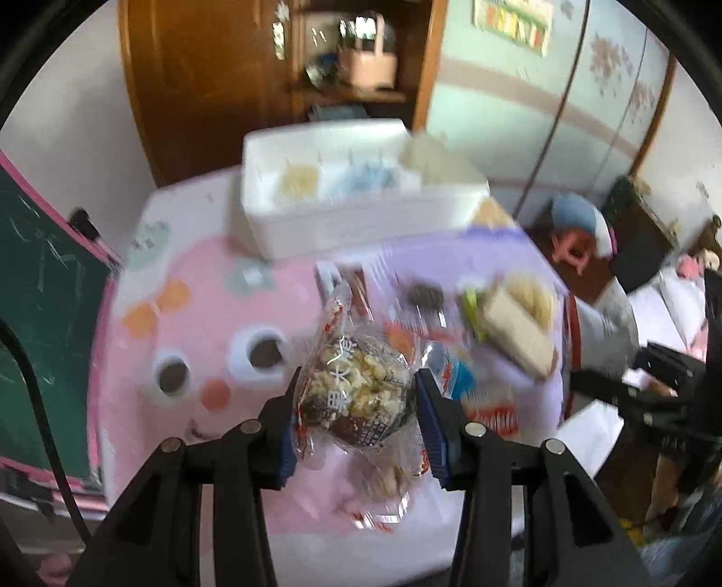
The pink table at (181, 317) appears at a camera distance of 27.7 cm.
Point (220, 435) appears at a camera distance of 21.2 cm.
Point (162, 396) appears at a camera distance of 22.4 cm.
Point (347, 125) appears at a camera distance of 41.4 cm.
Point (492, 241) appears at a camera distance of 38.4 cm.
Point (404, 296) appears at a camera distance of 29.2 cm.
